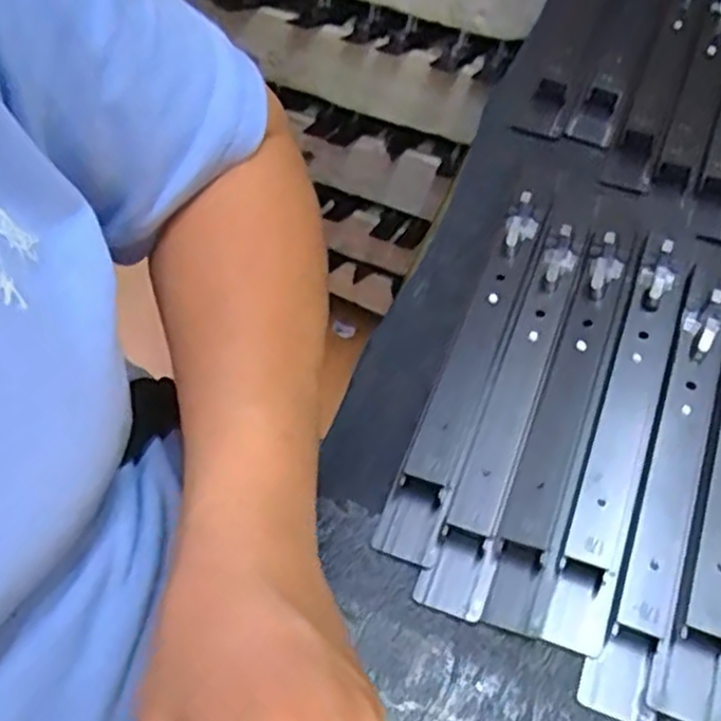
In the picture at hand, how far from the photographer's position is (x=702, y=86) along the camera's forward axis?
41.2cm

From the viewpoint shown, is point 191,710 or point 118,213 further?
point 118,213

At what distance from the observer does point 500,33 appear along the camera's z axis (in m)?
0.694

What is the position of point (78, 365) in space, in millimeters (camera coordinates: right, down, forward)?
(-89, 2, 243)

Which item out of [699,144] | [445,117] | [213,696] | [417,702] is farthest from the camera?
[445,117]

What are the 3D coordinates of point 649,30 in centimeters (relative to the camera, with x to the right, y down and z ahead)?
(16.3, -18.7, 43.4)

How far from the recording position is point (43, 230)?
0.776 ft

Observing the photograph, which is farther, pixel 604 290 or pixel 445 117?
pixel 445 117

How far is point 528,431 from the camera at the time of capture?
301mm

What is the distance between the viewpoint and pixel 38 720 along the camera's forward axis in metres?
0.265

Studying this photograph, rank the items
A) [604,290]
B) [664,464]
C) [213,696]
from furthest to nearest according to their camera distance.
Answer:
[604,290]
[664,464]
[213,696]

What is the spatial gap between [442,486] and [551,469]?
4.2cm

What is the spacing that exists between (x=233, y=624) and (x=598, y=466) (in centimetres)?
15.1

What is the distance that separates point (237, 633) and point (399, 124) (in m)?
0.686

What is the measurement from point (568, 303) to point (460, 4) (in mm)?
482

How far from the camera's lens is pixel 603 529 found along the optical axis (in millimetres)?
280

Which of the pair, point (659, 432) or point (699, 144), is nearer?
point (659, 432)

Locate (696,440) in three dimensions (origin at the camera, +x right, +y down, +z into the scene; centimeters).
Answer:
(13.1, 3.1, 30.0)

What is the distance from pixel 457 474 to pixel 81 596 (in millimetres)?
148

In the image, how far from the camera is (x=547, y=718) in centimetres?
26.2

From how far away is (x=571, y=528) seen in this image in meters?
0.280

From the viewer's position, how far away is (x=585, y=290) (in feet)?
1.097

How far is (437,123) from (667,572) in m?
0.598
